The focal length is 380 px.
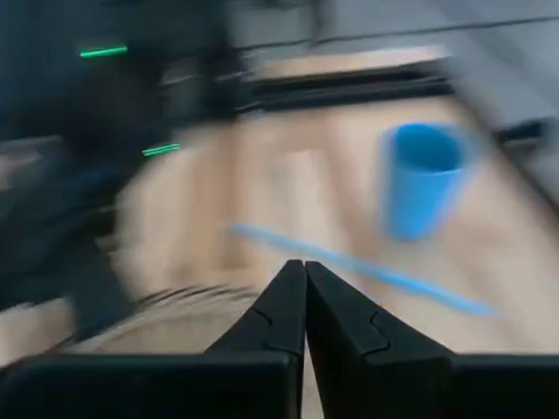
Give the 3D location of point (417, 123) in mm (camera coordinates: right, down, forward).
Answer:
(137, -85, 378)

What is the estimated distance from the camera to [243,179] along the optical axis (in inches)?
19.26

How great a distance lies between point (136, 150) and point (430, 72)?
564mm

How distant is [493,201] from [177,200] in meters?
0.376

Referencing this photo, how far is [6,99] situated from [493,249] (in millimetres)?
420

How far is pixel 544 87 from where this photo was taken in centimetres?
221.3

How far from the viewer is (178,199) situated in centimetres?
47.0

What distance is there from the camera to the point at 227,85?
57.4 cm

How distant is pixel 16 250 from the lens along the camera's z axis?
203mm

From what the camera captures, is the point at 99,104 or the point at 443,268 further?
the point at 443,268

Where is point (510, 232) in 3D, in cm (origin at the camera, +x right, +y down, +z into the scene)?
(24.7, 2.4, 40.8)

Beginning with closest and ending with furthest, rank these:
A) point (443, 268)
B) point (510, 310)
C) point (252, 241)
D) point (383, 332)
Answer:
1. point (383, 332)
2. point (510, 310)
3. point (443, 268)
4. point (252, 241)

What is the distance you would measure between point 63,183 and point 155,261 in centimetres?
20.9

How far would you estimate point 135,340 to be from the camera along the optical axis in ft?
1.099

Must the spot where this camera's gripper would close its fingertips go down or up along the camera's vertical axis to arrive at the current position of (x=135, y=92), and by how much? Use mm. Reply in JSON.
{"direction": "up", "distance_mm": 80}

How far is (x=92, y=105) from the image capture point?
0.529 ft

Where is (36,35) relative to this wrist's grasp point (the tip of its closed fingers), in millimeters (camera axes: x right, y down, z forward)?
(-103, -88, 36)

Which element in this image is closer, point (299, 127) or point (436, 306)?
point (436, 306)

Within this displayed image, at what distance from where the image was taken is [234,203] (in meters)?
0.460

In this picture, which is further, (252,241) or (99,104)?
(252,241)

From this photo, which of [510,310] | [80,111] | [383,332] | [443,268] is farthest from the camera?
[443,268]

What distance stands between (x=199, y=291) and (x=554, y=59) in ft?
9.782

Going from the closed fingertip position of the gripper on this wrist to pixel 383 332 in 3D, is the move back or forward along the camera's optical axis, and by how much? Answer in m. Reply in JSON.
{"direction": "back", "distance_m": 0.045}

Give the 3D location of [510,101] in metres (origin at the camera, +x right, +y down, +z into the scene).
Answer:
(1.282, -0.597, 2.115)

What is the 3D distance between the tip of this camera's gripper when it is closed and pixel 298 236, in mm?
309

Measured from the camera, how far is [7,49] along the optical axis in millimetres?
143

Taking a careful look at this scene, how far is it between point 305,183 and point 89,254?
0.303 meters
